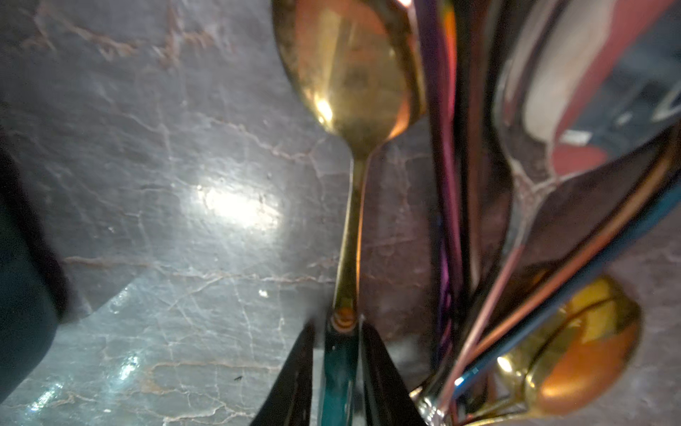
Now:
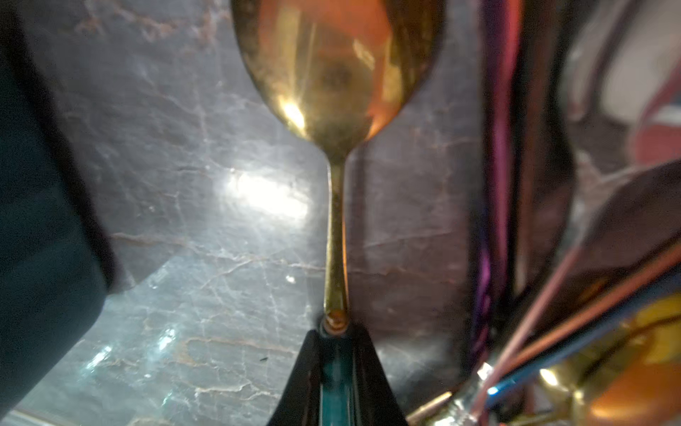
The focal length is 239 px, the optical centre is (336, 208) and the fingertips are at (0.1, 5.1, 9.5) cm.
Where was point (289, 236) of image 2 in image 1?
[261, 250]
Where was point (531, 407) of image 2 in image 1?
[492, 395]
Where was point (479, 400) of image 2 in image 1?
[447, 393]
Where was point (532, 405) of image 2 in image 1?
[493, 393]
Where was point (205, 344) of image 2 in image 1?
[173, 369]
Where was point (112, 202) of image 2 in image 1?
[65, 224]
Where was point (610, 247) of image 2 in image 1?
[544, 245]
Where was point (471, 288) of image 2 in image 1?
[434, 290]
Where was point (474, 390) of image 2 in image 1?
[442, 383]
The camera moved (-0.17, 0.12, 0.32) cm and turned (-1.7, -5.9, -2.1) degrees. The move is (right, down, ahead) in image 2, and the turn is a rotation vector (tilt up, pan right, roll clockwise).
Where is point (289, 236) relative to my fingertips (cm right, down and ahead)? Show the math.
In image 1: (261, 250)
Lens distortion: small
Corrected for the turn = (261, 250) rotated by (1.7, 5.9, 2.1) degrees = (286, 239)
Shift in x = 286 - 289 = -3 px, too small to triangulate
Depth by eye ≈ 8.0 cm
Right of the camera = (x - centre x) × depth / focal length = (289 - 336) × 8.0 / 239 = -1.6 cm
Down from the camera = (y - centre y) × depth / focal length = (236 - 208) × 8.0 / 239 = 0.9 cm
Offset = (right, down, depth) - fingertips = (-1.6, 0.9, 8.0) - (0.1, 5.1, 9.5) = (-1.7, -4.2, -1.5) cm
If I closed now, would that point be between the fingertips? no
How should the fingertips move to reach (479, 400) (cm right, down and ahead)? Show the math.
In image 1: (447, 393)
Lens distortion: small
Corrected for the turn = (447, 393) rotated by (1.7, 5.9, 2.1) degrees = (468, 396)
Shift in x = 468 - 479 = -11 px
Pixels from centre = 468 - 336 = 132 px
Depth = (focal length × move right - pixels from centre × move ahead) / shift = (239 × (-0.17) - 132 × 0.32) / (-11) = (-40.63 - 42.24) / (-11) = -82.87 / (-11) = 7.5 cm
Right of the camera ≈ 4.5 cm
Down from the camera ≈ 5.7 cm
Offset = (right, down, depth) - fingertips = (4.5, 5.7, 7.5) - (0.1, 5.1, 9.5) = (4.4, 0.6, -2.0) cm
If I closed now, would that point be between the fingertips? maybe
